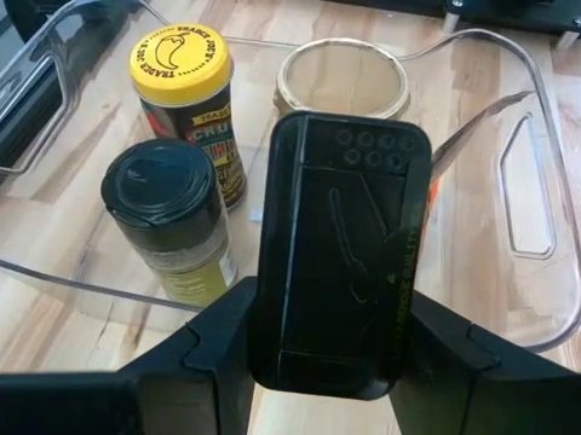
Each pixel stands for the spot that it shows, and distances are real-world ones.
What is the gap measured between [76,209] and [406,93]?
0.228m

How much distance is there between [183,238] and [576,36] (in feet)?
1.315

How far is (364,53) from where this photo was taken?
0.182 metres

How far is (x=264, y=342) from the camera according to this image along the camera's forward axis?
0.259 ft

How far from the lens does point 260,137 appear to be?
0.306 metres

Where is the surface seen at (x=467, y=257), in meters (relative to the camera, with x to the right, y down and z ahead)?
(0.115, 0.026, 0.256)

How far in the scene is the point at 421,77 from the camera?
348 millimetres

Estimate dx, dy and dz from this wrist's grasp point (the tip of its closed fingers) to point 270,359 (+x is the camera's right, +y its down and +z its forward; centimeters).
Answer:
(-1.2, 0.9, -3.1)

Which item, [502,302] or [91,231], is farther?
[91,231]

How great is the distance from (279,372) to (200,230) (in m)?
0.089

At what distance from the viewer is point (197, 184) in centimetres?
15.1

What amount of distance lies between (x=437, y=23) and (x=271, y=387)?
41.4 centimetres

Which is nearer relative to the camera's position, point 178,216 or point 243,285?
point 243,285

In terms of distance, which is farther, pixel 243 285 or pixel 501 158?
pixel 501 158

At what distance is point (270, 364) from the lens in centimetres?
7.9

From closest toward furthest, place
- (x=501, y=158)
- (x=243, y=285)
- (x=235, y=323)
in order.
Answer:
(x=235, y=323) → (x=243, y=285) → (x=501, y=158)

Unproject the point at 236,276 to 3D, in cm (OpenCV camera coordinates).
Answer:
(-3.1, 3.4, 22.5)

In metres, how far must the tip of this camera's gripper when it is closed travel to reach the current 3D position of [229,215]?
0.168

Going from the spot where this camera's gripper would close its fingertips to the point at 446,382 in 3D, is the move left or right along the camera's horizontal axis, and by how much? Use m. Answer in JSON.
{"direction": "right", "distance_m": 0.018}

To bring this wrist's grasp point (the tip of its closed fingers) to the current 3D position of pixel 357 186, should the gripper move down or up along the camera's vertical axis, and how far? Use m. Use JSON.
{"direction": "up", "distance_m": 0.026}

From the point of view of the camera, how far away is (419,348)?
0.245 ft

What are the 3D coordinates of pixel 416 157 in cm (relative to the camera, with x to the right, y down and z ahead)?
(2.4, -1.1, 7.5)

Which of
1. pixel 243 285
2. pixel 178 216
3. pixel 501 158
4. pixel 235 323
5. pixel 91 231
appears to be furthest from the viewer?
pixel 501 158

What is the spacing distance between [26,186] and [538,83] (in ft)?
1.394

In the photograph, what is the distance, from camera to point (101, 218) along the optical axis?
26.6 cm

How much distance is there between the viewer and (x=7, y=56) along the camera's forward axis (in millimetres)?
1679
